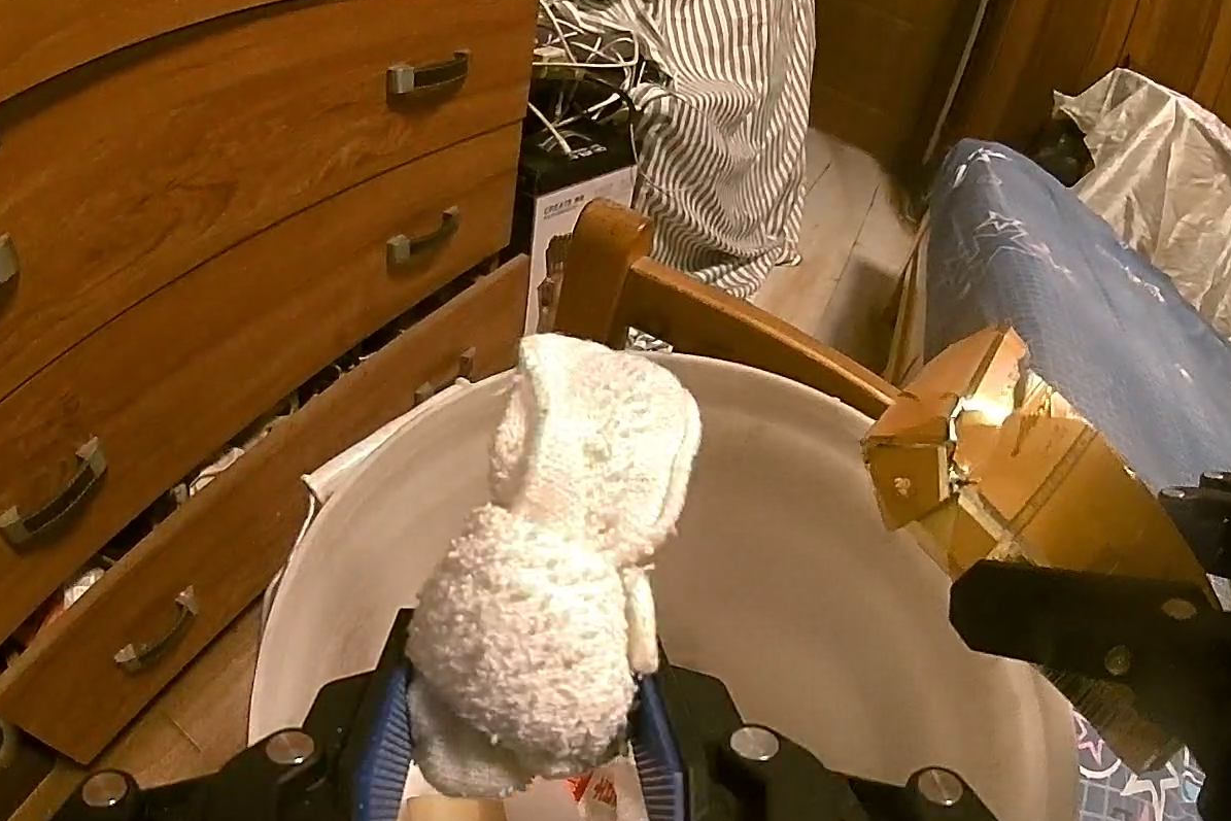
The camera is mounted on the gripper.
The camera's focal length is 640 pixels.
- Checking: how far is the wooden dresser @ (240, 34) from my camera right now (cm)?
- 30.5 centimetres.
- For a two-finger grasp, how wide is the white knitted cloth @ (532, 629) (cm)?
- 3.0 centimetres.
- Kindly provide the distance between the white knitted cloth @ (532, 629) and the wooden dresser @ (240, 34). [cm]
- 42.1 centimetres.
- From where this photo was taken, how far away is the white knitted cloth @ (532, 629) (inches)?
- 3.3 inches.
